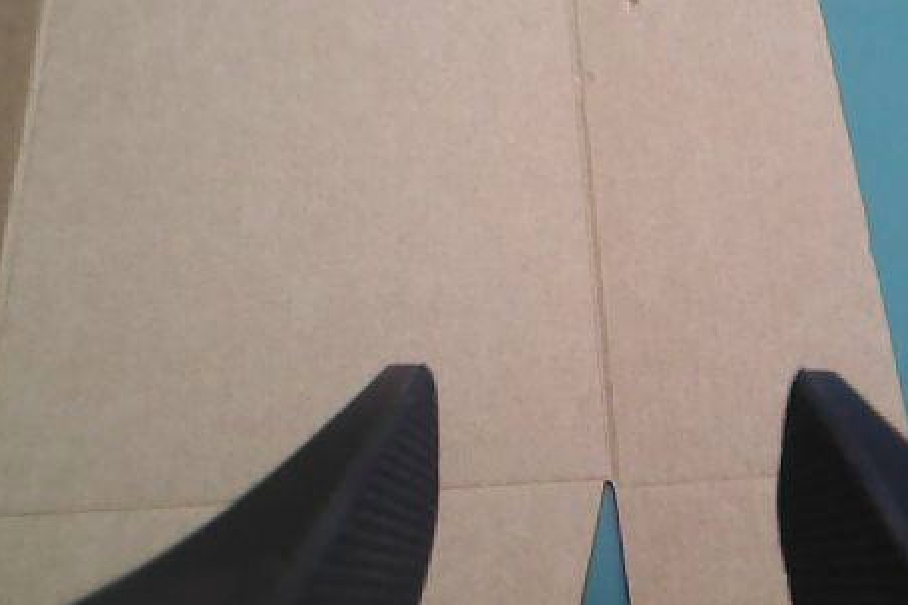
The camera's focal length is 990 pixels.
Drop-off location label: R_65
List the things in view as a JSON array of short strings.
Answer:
["brown cardboard", "two black gripper fingers", "blue-green surface"]
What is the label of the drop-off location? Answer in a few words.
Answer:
R_65
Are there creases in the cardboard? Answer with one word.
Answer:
Yes
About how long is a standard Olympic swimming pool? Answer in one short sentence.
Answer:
An Olympic swimming pool is 50 metres long.
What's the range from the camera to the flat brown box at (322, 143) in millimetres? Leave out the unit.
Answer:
354
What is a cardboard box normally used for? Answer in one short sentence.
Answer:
It is used for packing, storing or shipping things.
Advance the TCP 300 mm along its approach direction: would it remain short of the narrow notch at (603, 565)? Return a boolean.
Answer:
false
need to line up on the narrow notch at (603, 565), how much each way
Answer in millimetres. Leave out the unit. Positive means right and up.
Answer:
(-1, -148)
